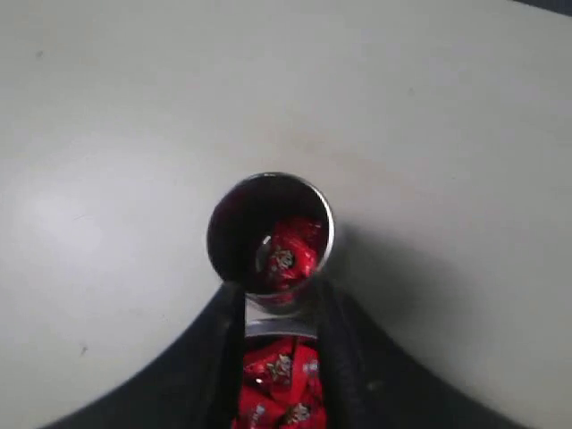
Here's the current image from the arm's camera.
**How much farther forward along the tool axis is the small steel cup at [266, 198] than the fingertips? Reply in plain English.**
To be level with the small steel cup at [266, 198], the gripper must still advance 13.0 centimeters.

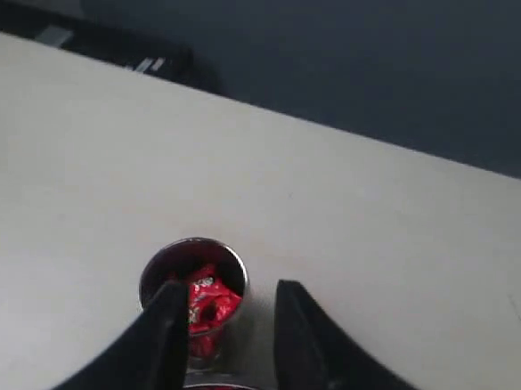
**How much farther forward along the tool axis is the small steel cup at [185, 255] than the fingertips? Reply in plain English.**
To be level with the small steel cup at [185, 255], the gripper must still advance 15.7 centimeters.

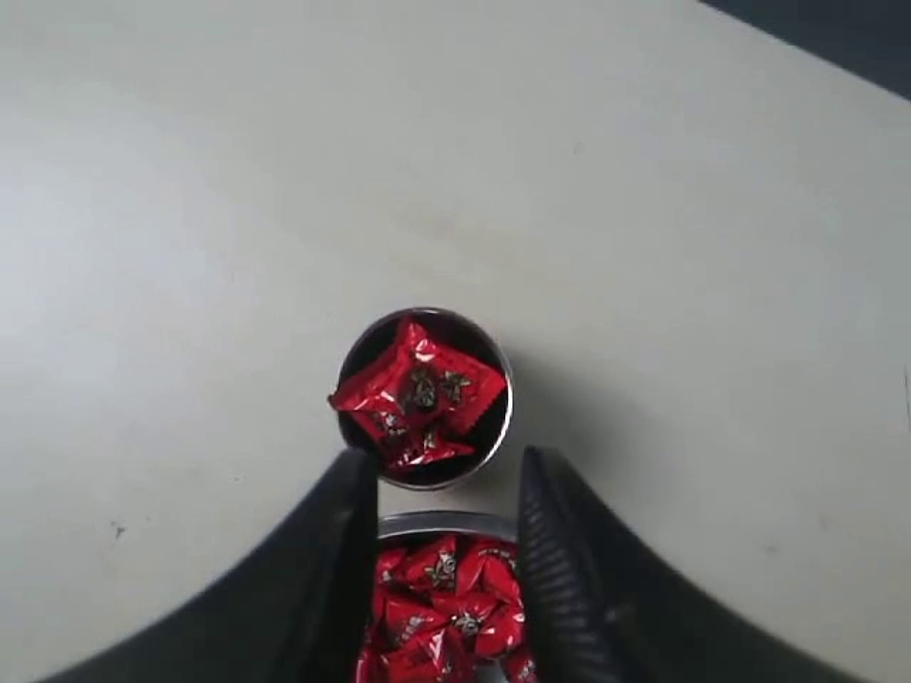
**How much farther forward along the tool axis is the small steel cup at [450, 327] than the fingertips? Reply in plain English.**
To be level with the small steel cup at [450, 327], the gripper must still advance 13.8 centimeters.

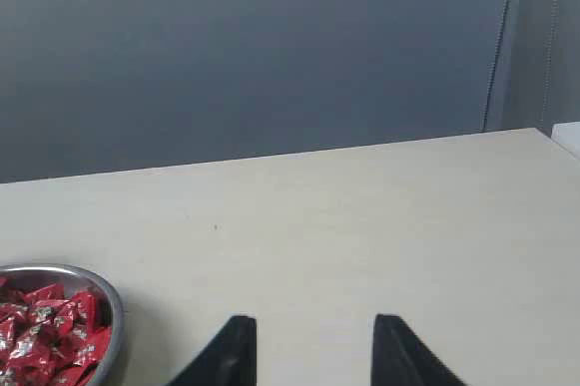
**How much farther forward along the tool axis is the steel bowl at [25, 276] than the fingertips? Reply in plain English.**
To be level with the steel bowl at [25, 276], the gripper must still advance 28.2 centimeters.

